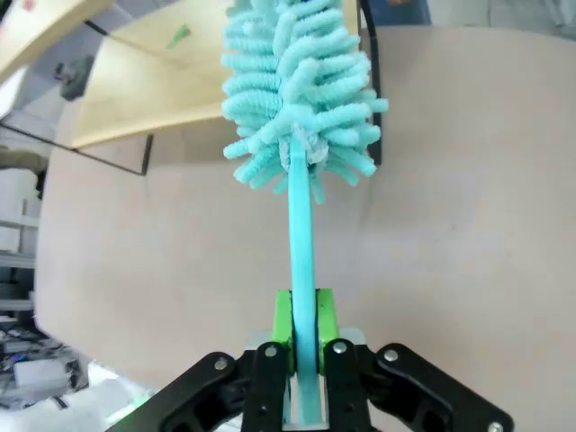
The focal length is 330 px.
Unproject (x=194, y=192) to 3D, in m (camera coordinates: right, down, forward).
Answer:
(-0.146, -0.047, 0.490)

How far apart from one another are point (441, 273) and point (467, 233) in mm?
57

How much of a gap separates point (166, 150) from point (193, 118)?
25.1 cm

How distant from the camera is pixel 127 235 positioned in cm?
53.4

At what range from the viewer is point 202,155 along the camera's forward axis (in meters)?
0.495

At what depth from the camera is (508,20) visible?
1.031 m

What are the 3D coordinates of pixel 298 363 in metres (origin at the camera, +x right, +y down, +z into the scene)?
(0.004, 0.057, 0.122)

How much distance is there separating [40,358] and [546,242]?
2.545 meters

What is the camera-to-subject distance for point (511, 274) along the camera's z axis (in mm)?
320

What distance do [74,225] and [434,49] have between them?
29.69 inches

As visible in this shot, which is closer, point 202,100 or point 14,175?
point 202,100

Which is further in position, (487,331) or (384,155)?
(384,155)

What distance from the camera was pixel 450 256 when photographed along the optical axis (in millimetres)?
350

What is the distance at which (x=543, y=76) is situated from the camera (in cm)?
32.1

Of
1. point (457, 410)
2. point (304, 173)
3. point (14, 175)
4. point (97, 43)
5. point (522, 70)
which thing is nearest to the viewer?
point (457, 410)

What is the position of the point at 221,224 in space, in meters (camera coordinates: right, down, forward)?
(-0.096, 0.003, 0.464)

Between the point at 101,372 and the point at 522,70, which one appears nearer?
the point at 522,70

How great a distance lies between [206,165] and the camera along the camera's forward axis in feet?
1.605

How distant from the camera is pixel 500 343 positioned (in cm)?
31.2

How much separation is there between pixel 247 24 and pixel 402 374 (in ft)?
0.532

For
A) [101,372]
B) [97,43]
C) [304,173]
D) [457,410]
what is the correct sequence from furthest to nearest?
[97,43] → [101,372] → [304,173] → [457,410]

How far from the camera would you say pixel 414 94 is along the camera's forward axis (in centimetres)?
38.8

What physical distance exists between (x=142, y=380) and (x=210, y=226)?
308 millimetres
